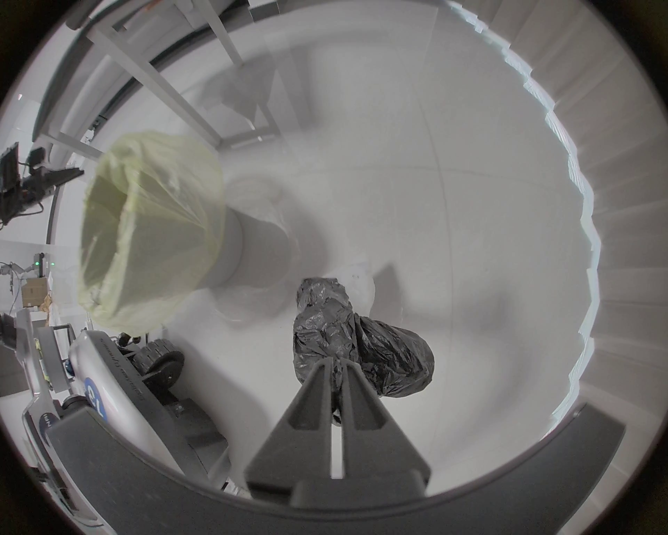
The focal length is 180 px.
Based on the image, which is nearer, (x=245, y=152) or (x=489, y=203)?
(x=489, y=203)

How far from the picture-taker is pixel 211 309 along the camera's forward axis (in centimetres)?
34.9

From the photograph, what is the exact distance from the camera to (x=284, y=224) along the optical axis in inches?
13.25

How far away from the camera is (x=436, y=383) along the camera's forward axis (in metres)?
0.310

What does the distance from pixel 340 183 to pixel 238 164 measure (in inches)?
9.42

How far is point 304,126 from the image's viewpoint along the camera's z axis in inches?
13.17

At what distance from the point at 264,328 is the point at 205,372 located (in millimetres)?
225

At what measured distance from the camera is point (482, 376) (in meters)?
0.301

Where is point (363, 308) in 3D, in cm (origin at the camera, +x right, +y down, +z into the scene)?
(5.6, 7.4, 32.5)

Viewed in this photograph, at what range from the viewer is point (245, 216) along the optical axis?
344mm

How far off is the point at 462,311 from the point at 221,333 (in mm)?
507

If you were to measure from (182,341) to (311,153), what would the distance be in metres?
0.539

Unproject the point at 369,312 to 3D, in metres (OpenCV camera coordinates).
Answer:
(0.066, 0.081, 0.323)

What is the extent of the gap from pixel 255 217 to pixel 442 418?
0.615 metres

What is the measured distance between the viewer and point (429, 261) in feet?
1.032

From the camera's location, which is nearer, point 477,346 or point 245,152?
point 477,346

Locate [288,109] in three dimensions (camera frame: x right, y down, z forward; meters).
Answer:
(-0.107, -0.379, 0.339)

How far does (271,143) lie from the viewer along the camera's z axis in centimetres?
34.1

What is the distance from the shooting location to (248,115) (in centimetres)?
34.8

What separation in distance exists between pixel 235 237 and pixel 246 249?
40mm
